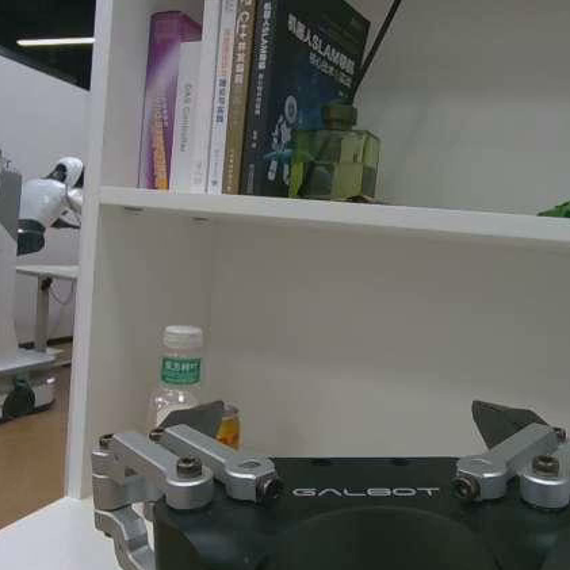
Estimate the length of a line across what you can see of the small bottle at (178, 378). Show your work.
Physical size ≈ 4.0 cm
Endpoints: (160, 376), (199, 381)
Apparent size = √((199 − 160)² + (381 − 376)²) = 39 px
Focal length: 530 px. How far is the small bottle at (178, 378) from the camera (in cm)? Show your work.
Depth = focal length × physical size ÷ apparent size = 530 × 4.0 ÷ 39 = 54.4 cm
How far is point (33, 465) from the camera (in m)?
2.237
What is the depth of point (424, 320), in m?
0.672
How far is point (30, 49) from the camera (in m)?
6.802
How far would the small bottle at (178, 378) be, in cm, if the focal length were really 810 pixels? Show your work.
Depth = focal length × physical size ÷ apparent size = 810 × 4.0 ÷ 39 = 83.1 cm
